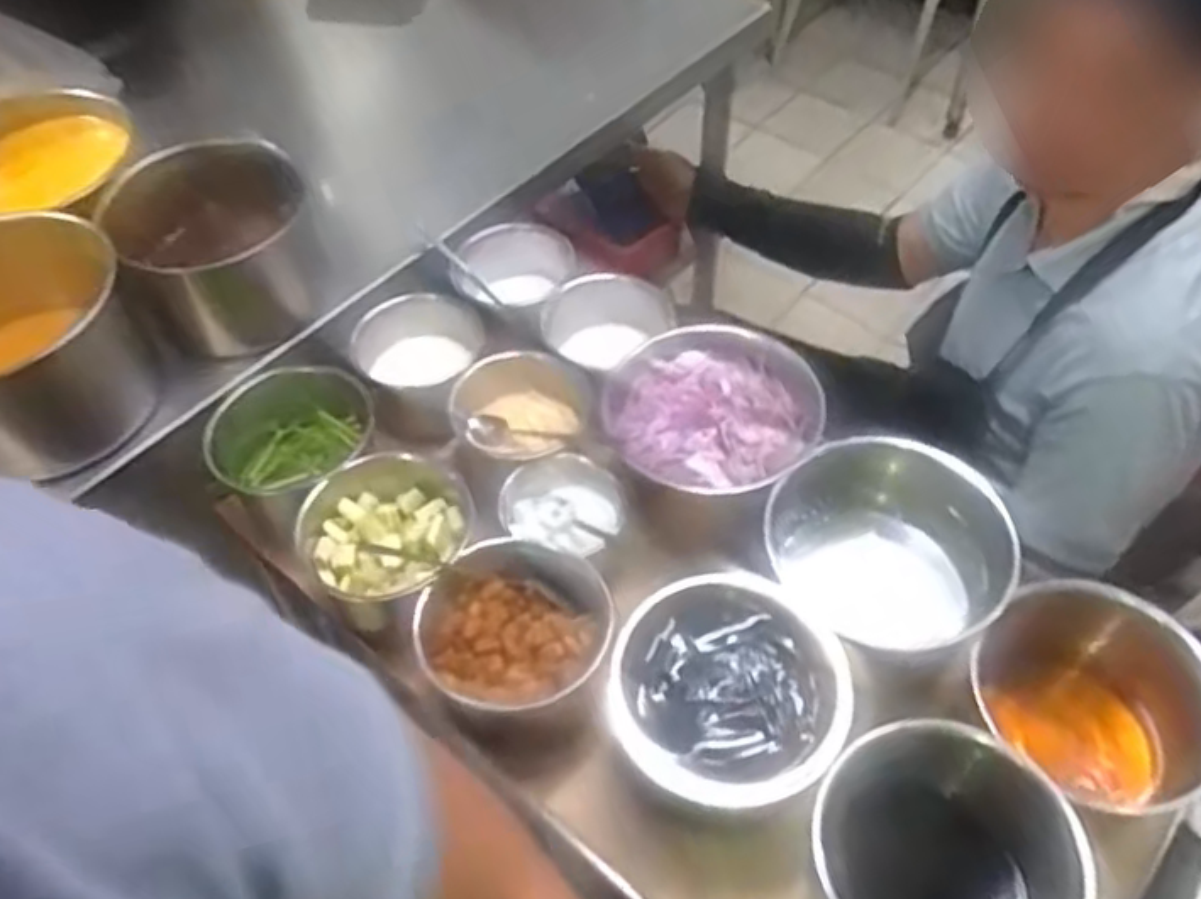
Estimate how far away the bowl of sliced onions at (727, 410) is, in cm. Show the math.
Edges: (600, 410), (825, 410)
True span ≈ 19.1 cm
Apparent span = 825 - 600 = 225 px
Focal length ≈ 980 px
Distance = focal length × true span / apparent span = 980 × 19.1 / 225 = 83.2 cm
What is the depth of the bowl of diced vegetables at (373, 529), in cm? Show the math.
Edges: (296, 529), (471, 529)
True span ≈ 14.2 cm
Apparent span = 471 - 296 = 175 px
Distance = focal length × true span / apparent span = 980 × 14.2 / 175 = 79.5 cm
